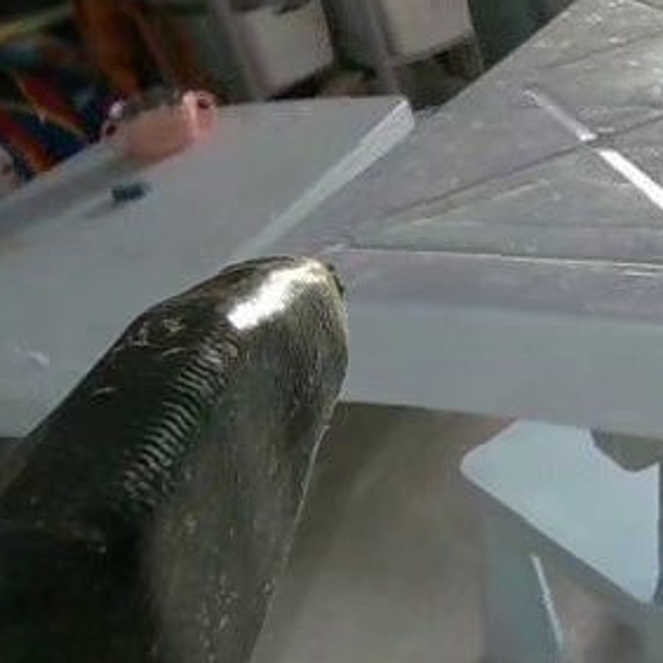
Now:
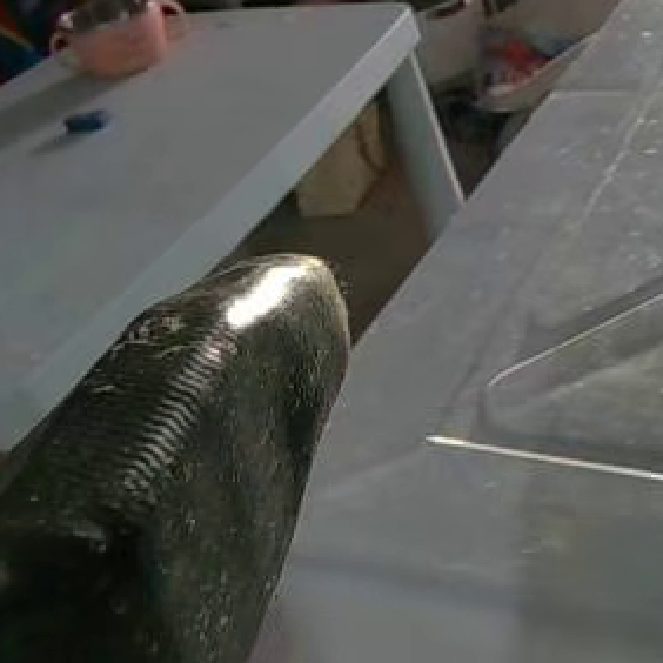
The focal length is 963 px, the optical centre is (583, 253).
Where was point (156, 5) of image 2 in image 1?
[191, 98]
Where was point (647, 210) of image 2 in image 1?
[472, 164]
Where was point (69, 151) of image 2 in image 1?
[114, 215]
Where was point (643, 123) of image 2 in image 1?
[487, 126]
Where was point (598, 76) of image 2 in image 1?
[470, 104]
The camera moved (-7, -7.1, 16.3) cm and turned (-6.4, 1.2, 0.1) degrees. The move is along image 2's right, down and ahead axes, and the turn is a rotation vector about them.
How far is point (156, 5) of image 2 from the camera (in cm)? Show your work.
Match in image 1: (191, 98)
Lens distortion: small
Without the rotation = (191, 98) rotated by (6.4, -1.2, -0.1) degrees = (157, -16)
Disparity in y = -16 − 5 = -21 px
Pixels from centre = -16 − 253 = -269 px
Depth = (focal length × move down − pixels from centre × move ahead) / disparity = (963 × (-7.1) − (-269) × 16.3) / (-21) = (-6837.3 − (-4384.7)) / (-21) = -2452.6 / (-21) = 116.8 cm
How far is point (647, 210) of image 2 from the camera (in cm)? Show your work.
Match in image 1: (472, 164)
Lens distortion: small
Without the rotation = (472, 164) rotated by (6.4, -1.2, -0.1) degrees = (449, 54)
Disparity in x = 449 − 647 = -198 px
Pixels from centre = 449 − 583 = -134 px
Depth = (focal length × move right − pixels from centre × move ahead) / disparity = (963 × (-7) − (-134) × 16.3) / (-198) = (-6741 − (-2184.2)) / (-198) = -4556.8 / (-198) = 23.0 cm
